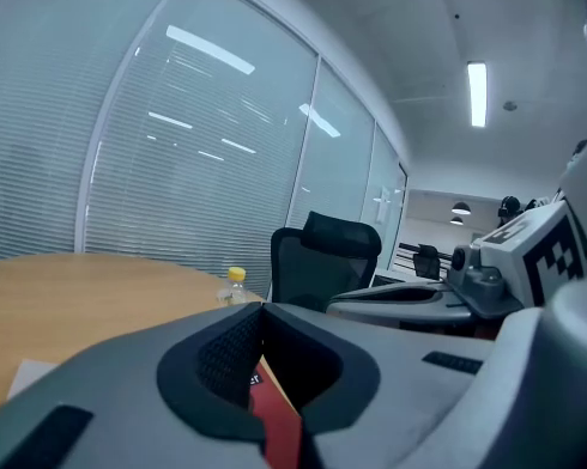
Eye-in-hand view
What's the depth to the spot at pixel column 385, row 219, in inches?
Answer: around 105 inches
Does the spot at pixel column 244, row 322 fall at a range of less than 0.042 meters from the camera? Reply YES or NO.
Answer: NO
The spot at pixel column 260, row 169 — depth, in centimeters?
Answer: around 96 centimeters
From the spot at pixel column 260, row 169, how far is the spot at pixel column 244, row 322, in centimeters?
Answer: around 98 centimeters
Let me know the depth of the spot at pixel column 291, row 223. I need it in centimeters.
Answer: around 122 centimeters
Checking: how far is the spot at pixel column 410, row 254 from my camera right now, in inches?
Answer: around 137 inches
